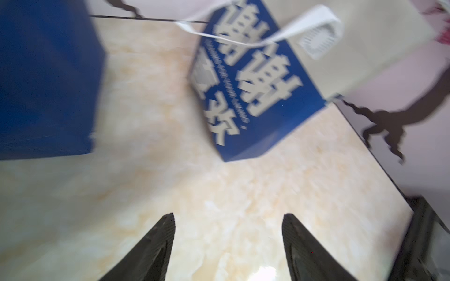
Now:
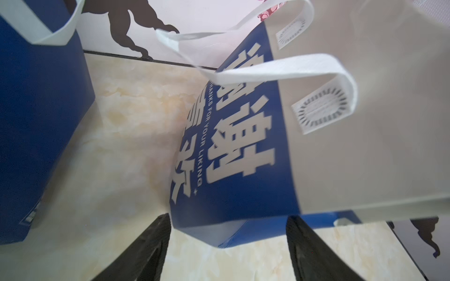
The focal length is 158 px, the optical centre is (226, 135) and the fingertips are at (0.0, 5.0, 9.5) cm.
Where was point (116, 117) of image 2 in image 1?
[127, 71]
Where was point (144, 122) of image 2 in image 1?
[150, 73]
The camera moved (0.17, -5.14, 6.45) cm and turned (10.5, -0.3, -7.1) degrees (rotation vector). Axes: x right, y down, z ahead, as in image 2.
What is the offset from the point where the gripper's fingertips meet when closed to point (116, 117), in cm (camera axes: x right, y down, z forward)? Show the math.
Same point in image 1: (127, 71)
Lens distortion: small, but non-square pixels can throw off triangulation
Depth by eye ≈ 24.9 cm
Right of the camera ≈ -17.4 cm
Down from the camera ≈ -2.6 cm
From the fingertips = (right, down, depth) - fingertips = (-17.4, -2.6, 24.9) - (0.0, 5.0, 9.5) = (-17.4, -7.6, 15.4) cm
Would closing now pinch that exact spot? no
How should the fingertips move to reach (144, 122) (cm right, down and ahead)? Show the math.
Same point in image 1: (150, 73)
Lens distortion: small, but non-square pixels can throw off triangulation
Depth by eye ≈ 26.4 cm
Right of the camera ≈ -13.8 cm
Down from the camera ≈ -2.0 cm
From the fingertips = (right, down, depth) - fingertips = (-13.8, -2.0, 26.4) - (0.0, 5.0, 9.5) = (-13.8, -7.0, 16.9) cm
Would closing now pinch that exact spot? no
